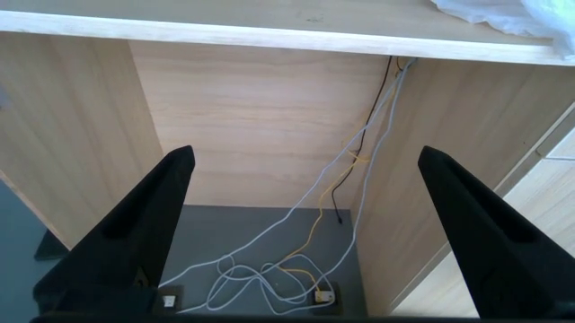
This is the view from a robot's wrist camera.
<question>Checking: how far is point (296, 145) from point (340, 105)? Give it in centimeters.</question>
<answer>Around 20.9 cm</answer>
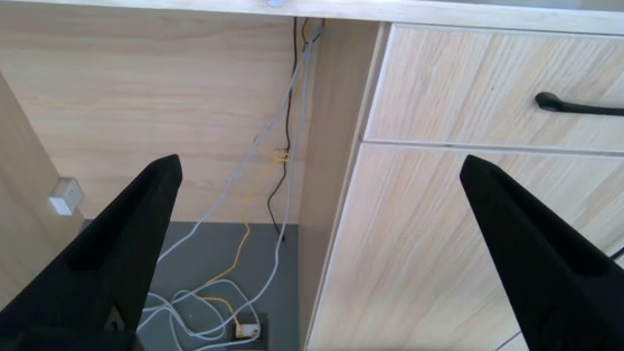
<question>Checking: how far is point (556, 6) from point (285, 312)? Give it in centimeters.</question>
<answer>Around 97.7 cm</answer>
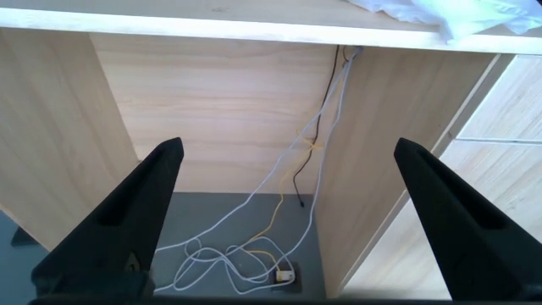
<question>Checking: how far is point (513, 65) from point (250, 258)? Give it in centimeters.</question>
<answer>Around 97.3 cm</answer>
